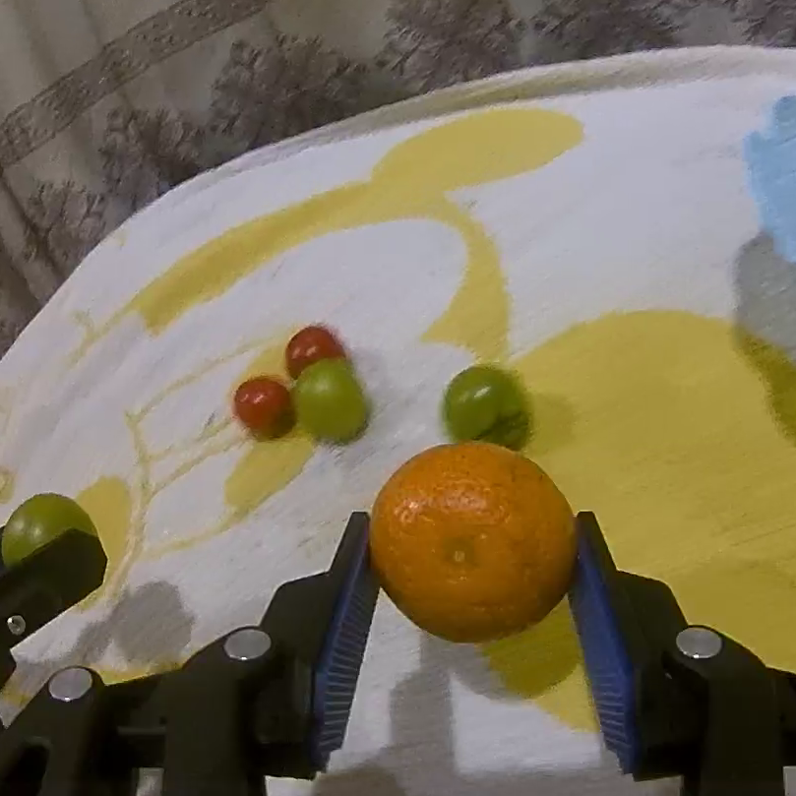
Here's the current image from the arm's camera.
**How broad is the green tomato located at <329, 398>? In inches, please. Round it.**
I'd say 1 inch.

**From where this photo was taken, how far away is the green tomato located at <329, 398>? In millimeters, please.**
It's 221 millimeters away.

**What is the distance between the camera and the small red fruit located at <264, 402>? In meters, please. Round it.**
Maybe 0.24 meters.

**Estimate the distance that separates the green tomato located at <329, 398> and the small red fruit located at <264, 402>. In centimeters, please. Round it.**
Around 4 centimeters, point to point.

